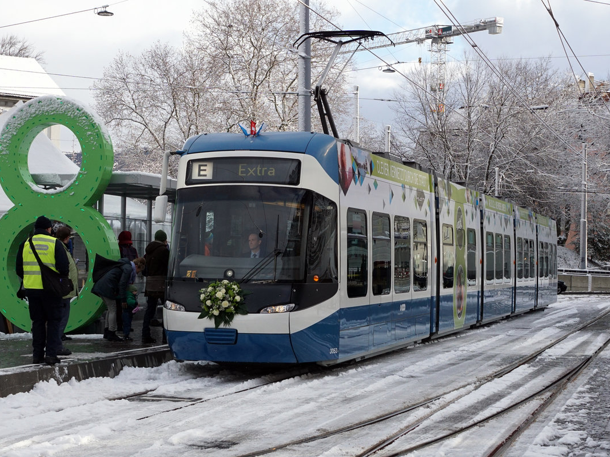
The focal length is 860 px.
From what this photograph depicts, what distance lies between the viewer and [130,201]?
16897 millimetres

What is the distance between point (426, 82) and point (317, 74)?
9.36 m

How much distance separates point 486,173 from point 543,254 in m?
20.0

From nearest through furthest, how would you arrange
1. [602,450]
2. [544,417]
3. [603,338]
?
[602,450] < [544,417] < [603,338]

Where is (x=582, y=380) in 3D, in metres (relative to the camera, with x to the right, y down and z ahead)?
(3.55, 1.95, 10.91)

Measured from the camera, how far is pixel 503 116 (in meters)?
46.1

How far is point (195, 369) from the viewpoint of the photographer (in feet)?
37.3

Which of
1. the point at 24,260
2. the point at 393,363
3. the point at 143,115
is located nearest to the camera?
the point at 24,260

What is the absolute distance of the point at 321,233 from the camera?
10436mm

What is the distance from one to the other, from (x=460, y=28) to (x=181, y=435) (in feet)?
38.1

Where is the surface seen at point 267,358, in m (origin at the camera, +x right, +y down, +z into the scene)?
(-0.45, 1.54, 10.19)

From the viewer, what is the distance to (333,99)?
41.4m

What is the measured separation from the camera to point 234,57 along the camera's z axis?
39272mm

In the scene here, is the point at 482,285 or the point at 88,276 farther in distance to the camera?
the point at 482,285

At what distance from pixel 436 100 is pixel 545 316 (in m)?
23.8

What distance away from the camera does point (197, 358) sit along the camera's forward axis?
10388 mm

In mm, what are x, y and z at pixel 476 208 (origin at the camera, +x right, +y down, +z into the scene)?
(3705, -426, 18462)

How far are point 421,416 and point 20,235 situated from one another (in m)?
8.57

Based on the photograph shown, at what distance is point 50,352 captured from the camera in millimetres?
10109

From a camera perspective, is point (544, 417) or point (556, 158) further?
point (556, 158)

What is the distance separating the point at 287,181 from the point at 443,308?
626cm

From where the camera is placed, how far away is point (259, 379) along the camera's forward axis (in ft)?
34.3

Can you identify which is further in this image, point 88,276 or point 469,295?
point 469,295
